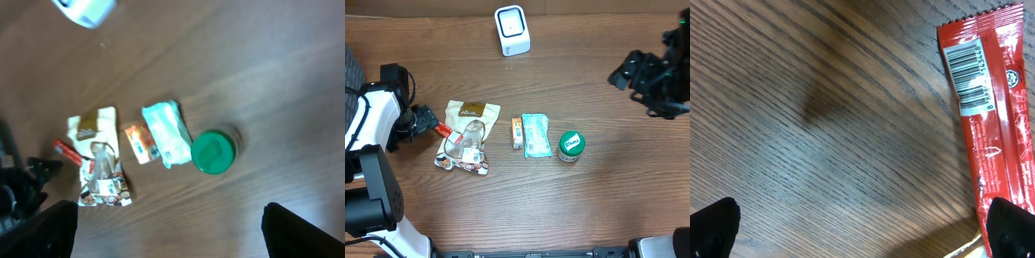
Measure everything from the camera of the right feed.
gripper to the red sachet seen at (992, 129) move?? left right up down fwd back 6.5cm to the right; 2.2cm up; 3.1cm forward
